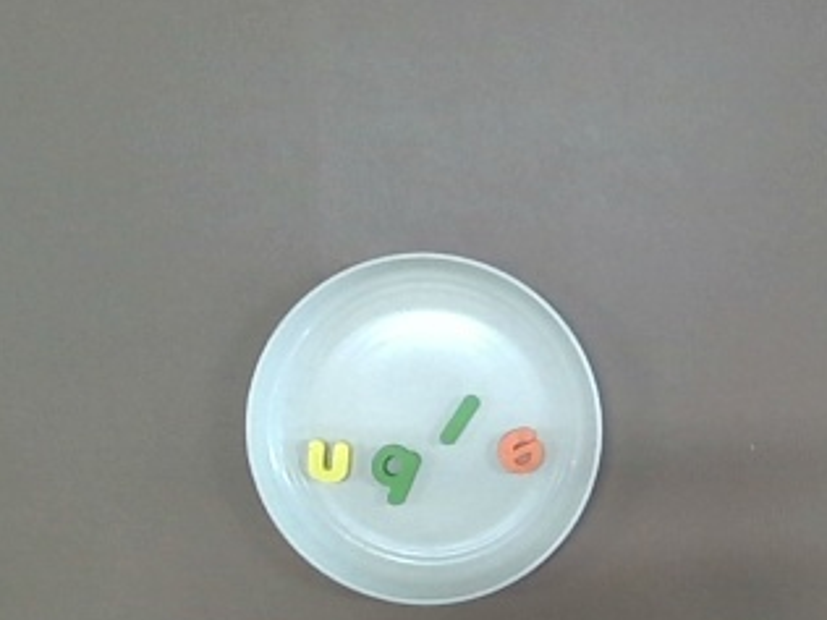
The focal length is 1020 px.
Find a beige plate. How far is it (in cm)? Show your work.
Position in the image: (420, 317)
Edge pixels: (244, 430), (603, 430)
Span in the image = 603 - 244 = 359 px
Physical span ≈ 20.0 cm
Depth = focal length · physical span / span in the image = 1020 · 20.0 / 359 = 56.8 cm
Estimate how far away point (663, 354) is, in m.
0.584
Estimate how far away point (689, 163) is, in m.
0.571
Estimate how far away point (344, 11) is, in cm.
56.1
